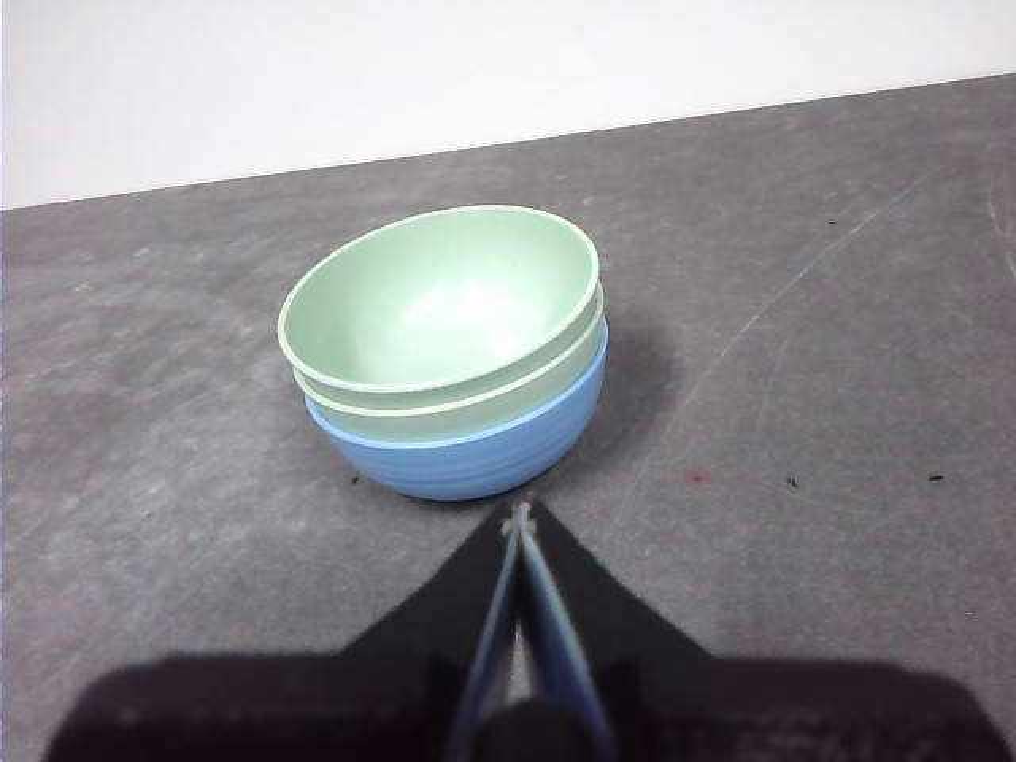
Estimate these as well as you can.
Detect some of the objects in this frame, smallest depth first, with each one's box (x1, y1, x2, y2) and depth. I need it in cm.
1. light green bowl: [294, 289, 605, 441], 25.9 cm
2. blue bowl: [305, 325, 608, 500], 27.4 cm
3. light green bowl: [278, 206, 598, 410], 36.4 cm

